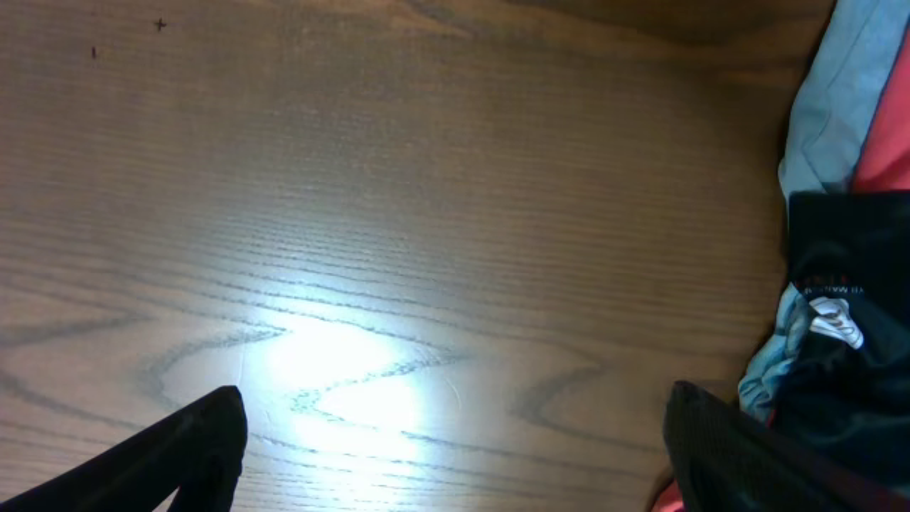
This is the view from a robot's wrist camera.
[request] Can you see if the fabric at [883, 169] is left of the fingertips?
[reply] no
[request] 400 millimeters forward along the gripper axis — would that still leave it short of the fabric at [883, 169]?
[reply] no
